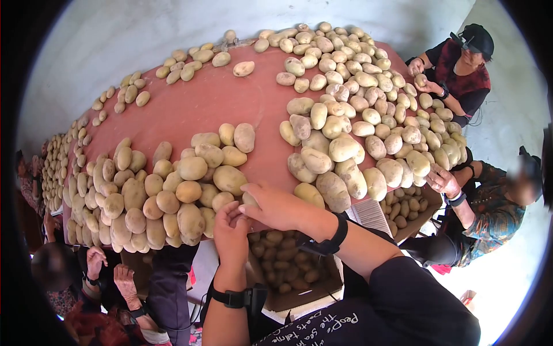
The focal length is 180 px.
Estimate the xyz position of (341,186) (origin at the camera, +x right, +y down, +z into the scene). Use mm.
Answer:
(126, 41, 392)

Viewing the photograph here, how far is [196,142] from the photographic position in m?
0.407

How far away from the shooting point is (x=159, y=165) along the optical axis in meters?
0.357

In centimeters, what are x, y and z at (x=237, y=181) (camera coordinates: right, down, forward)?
(-10.8, 2.9, 38.4)

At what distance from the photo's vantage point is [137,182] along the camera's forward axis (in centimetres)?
32.2

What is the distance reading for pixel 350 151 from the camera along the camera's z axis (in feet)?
1.257

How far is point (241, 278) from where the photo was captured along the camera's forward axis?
0.271m

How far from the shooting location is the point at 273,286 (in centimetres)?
58.3

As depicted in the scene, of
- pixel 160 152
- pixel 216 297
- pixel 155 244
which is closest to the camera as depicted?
pixel 216 297

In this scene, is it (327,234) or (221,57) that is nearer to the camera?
(327,234)

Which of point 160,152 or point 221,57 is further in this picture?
point 221,57

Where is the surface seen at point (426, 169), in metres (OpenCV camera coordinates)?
(0.392, 0.002, 0.380)

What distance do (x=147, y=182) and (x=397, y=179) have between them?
635mm

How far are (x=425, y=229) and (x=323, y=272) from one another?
72.1 cm

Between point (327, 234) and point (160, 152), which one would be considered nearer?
point (327, 234)

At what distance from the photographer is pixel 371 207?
24.19 inches

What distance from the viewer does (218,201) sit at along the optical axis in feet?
1.168

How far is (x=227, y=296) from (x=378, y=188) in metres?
0.418

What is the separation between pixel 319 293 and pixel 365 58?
87.5cm

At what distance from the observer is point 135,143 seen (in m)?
0.445

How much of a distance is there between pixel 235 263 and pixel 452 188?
0.604 metres

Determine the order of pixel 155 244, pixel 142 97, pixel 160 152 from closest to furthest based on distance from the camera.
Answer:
pixel 155 244
pixel 160 152
pixel 142 97

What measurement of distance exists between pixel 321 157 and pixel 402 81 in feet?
1.637
